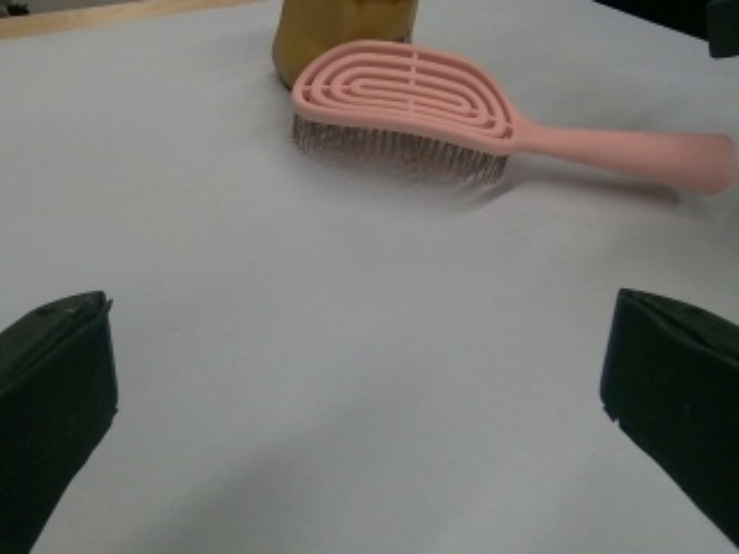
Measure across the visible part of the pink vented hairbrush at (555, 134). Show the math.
Actual size ~ 21.7 cm
Endpoints: (297, 85), (732, 169)
Size in pixels = sqrt((732 - 297)**2 + (169 - 85)**2) = 443 px
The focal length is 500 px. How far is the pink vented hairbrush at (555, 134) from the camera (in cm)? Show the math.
Depth = focal length * actual size / size in pixels = 500 * 21.7 / 443 = 24.5 cm
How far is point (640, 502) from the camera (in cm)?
14.3
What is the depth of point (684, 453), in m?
0.072
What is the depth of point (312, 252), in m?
0.206
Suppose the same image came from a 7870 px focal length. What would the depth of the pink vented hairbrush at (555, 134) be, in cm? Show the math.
Depth = focal length * actual size / size in pixels = 7870 * 21.7 / 443 = 385.5 cm
